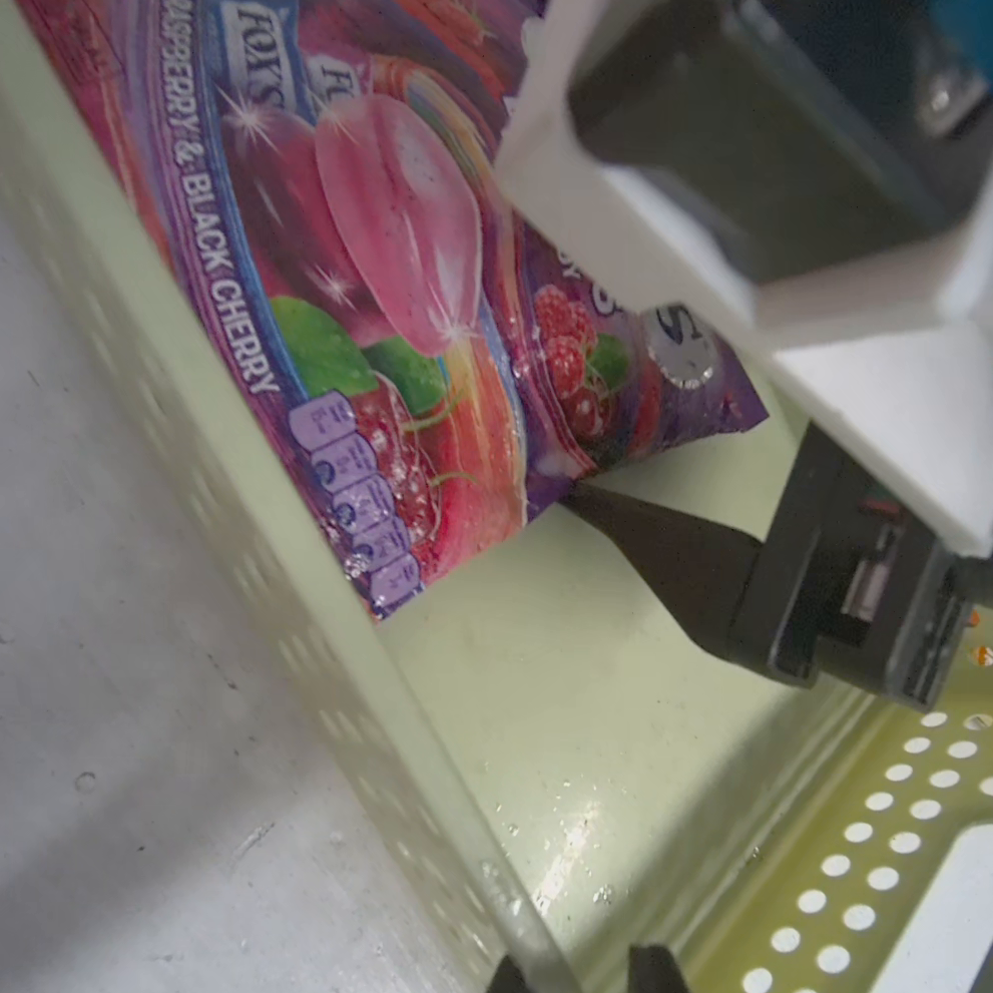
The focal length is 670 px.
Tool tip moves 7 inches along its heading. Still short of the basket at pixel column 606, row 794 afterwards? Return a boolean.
False
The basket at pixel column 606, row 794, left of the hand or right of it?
Right
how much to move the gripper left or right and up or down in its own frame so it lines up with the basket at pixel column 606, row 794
Right 0.7 inches, down 2.0 inches
